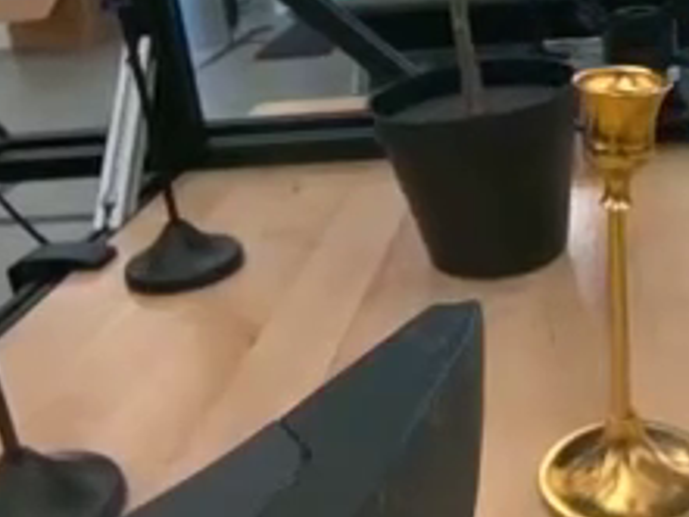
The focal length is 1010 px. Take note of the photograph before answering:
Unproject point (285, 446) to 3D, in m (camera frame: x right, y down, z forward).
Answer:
(-0.004, 0.013, 0.072)

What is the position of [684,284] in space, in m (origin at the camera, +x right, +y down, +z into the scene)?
(0.180, 0.015, 0.516)

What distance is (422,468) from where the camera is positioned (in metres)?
0.07

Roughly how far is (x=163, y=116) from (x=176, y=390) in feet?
1.10

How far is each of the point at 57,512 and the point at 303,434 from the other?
0.38 metres

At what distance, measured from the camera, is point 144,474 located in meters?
0.45

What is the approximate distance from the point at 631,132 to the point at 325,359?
24.2 cm

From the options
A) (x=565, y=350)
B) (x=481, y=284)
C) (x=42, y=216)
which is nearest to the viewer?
(x=565, y=350)

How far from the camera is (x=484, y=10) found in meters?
1.02

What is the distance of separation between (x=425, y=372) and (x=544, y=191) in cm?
48.2

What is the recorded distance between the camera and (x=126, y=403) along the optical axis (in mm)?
510

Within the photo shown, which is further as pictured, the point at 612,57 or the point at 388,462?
the point at 612,57

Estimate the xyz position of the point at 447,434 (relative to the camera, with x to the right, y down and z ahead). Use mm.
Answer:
(8, 14, 82)

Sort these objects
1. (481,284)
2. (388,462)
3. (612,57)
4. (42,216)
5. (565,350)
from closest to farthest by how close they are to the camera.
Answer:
(388,462) → (565,350) → (481,284) → (612,57) → (42,216)

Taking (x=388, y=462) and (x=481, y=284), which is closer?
(x=388, y=462)

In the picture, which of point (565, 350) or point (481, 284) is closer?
point (565, 350)

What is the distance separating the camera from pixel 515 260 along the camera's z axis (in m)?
0.56

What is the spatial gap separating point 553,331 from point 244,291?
190 millimetres

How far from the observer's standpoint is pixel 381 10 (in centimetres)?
104.0

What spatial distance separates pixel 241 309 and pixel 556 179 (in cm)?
18.7

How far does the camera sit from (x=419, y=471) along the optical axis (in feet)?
0.24

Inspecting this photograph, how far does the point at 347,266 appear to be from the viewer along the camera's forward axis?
2.004 feet

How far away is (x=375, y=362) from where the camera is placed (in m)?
0.09
